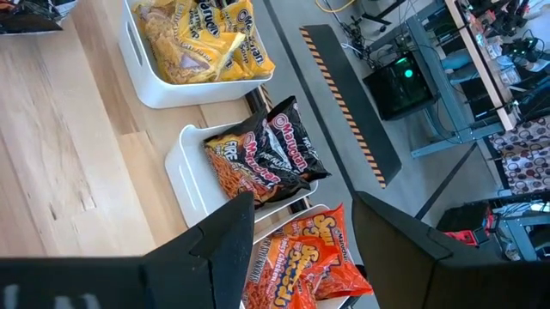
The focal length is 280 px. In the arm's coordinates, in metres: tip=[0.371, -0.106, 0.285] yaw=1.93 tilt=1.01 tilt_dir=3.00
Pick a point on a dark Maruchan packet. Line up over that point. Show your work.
Dark Maruchan packet: at (284, 117)
Spot straight below the gripper: (133, 264)
Offset right in the image ≈ 0.126 m
Offset up in the image ≈ 0.192 m
Image right, in the arm's axes = (cos(yaw), sin(yaw)) = (cos(1.93), sin(1.93)) = (-0.352, 0.936)
Image up, in the arm's axes = (-sin(yaw), cos(yaw)) = (-0.936, -0.352)
Move = offset right × image right + offset up × image up = 0.126 × (-0.352, 0.936) + 0.192 × (-0.936, -0.352) = (-0.224, 0.050) m
Goal = tip + move = (0.371, -0.106) + (-0.224, 0.050) = (0.147, -0.056) m
Length of the move = √((-0.224)² + 0.050²) = 0.230 m
Lined up before the move (within 0.02 m)? 0.230 ≥ 0.02, so no
